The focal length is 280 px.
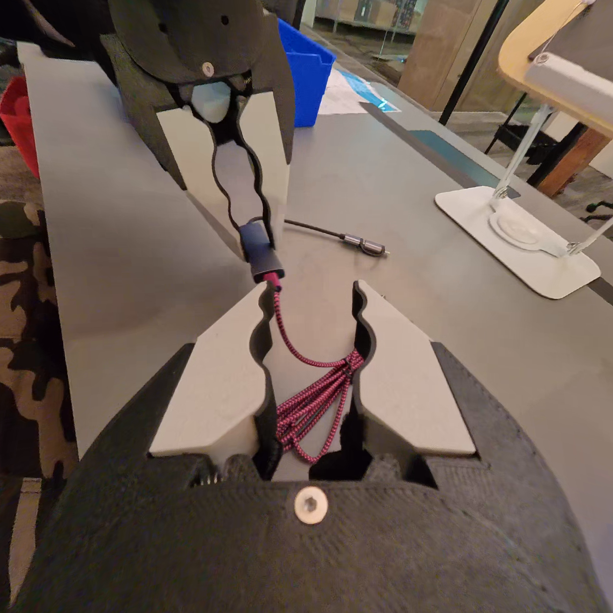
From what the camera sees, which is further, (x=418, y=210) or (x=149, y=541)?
(x=418, y=210)

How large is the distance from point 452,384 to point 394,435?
2.5 cm

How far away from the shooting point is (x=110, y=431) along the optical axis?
67 mm

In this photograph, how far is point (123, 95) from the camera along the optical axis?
0.152 metres

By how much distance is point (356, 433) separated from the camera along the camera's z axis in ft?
0.672

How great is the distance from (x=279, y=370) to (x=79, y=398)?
0.134 metres

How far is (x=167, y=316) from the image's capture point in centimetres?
23.9

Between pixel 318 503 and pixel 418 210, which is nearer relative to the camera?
pixel 318 503

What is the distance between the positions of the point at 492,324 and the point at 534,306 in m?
0.081

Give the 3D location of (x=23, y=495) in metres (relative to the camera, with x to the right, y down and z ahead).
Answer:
(-0.186, 0.126, 0.190)

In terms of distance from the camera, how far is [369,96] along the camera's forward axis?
0.685m

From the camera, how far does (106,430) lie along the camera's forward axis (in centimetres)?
6.8

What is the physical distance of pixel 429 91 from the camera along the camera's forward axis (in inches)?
113.71

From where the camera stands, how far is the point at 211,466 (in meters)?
0.064

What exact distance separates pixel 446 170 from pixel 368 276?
359 millimetres

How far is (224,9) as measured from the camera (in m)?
0.146

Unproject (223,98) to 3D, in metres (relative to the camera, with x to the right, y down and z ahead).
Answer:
(-0.051, -0.131, 0.182)

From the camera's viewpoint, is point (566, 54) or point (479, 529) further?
point (566, 54)

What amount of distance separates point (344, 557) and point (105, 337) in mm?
236

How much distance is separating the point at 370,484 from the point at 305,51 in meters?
0.641

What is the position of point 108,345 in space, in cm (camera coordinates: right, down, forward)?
(-14.7, 3.0, 21.6)
